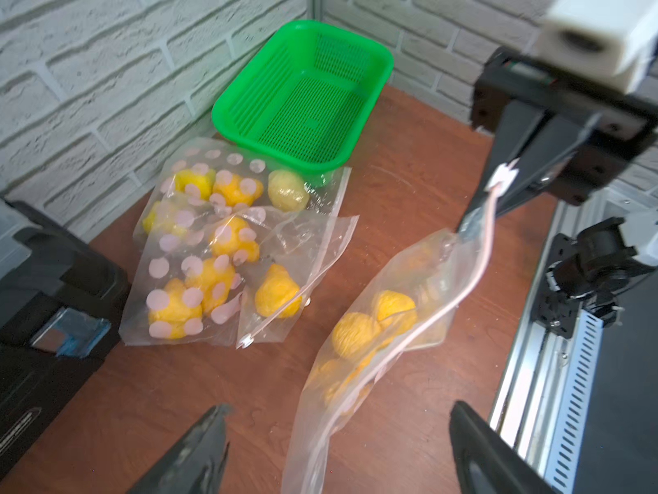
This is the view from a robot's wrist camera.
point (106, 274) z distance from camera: 358 mm
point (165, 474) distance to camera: 63 mm
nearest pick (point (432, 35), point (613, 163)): Point (613, 163)
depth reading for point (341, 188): 516 mm
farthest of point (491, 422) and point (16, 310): Point (491, 422)
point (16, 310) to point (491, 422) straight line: 599 mm
